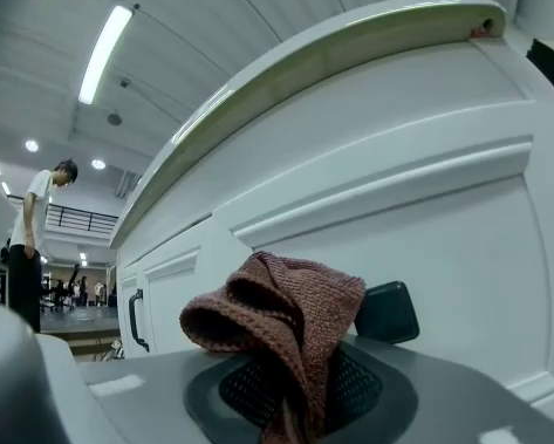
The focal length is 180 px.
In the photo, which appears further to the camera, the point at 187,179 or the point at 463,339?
the point at 187,179

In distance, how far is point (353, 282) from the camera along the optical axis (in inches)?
3.45

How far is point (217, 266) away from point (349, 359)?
5.65 inches

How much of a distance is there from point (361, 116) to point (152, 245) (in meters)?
0.374

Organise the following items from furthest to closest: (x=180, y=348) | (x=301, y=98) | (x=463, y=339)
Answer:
(x=180, y=348) → (x=301, y=98) → (x=463, y=339)

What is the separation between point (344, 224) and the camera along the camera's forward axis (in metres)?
0.107

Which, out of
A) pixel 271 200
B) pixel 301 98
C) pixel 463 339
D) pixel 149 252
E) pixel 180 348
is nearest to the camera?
pixel 463 339

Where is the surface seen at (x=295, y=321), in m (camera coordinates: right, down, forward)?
(0.008, 0.051, 0.082)

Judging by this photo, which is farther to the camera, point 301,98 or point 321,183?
point 301,98

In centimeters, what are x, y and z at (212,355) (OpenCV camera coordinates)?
(-3.3, 6.2, 7.0)

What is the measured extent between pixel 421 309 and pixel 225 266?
158 mm

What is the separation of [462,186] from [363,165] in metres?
0.061

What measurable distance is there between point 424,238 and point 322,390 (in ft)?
0.341

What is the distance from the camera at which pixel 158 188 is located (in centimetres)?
29.9

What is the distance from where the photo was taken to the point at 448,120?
0.232 feet

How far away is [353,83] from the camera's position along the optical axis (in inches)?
5.02

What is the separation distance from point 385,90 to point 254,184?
13.7cm

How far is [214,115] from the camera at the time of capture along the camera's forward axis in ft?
0.621

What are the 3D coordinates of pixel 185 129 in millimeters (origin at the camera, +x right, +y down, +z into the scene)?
(-125, -124, 222)

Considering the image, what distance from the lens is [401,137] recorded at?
0.088 metres

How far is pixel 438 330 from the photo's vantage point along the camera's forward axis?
60 millimetres

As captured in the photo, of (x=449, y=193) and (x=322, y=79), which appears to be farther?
(x=322, y=79)

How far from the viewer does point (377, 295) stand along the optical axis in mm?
72
